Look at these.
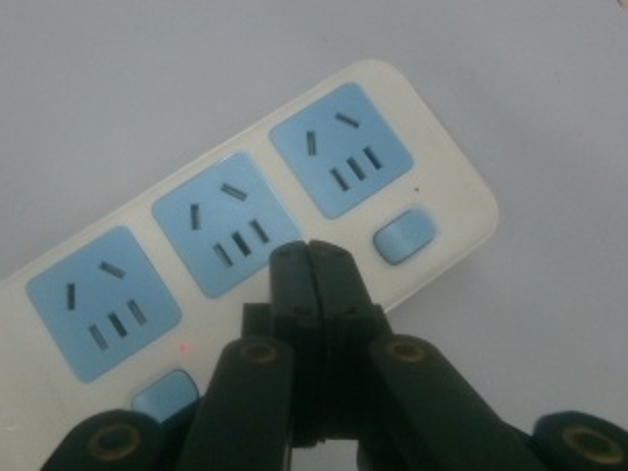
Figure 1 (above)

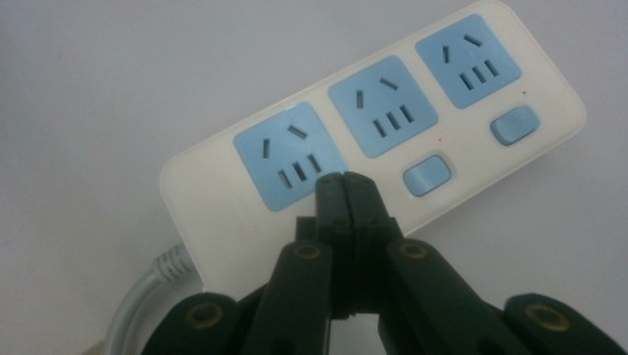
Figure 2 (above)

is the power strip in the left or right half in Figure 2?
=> right
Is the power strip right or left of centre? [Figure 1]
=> left
